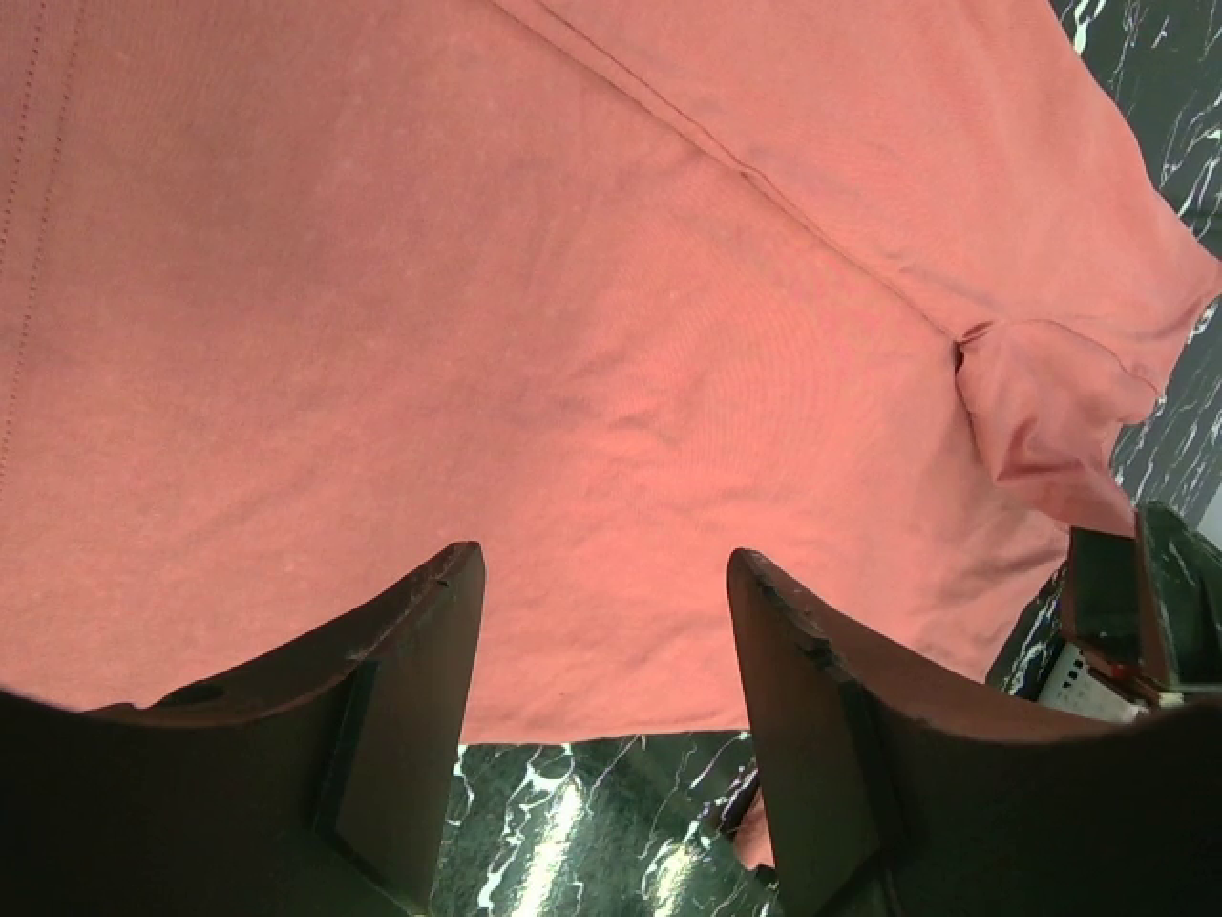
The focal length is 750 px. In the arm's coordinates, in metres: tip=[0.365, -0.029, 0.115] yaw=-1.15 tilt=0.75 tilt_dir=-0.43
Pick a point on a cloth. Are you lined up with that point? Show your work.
Cloth: at (604, 291)
Spot straight below the gripper: (415, 422)
Offset right in the image ≈ 0.068 m
Offset up in the image ≈ 0.033 m
Image right, in the arm's axes = (cos(yaw), sin(yaw)) = (cos(-1.15), sin(-1.15)) = (0.408, -0.913)
Image up, in the arm's axes = (-sin(yaw), cos(yaw)) = (0.913, 0.408)
Move = offset right × image right + offset up × image up = 0.068 × (0.408, -0.913) + 0.033 × (0.913, 0.408) = (0.058, -0.049) m
Target = tip + move = (0.365, -0.029) + (0.058, -0.049) = (0.423, -0.078) m
Distance to move = √(0.058² + (-0.049)²) = 0.076 m
Lined up (within 0.02 m)? 0.076 ≥ 0.02, so no
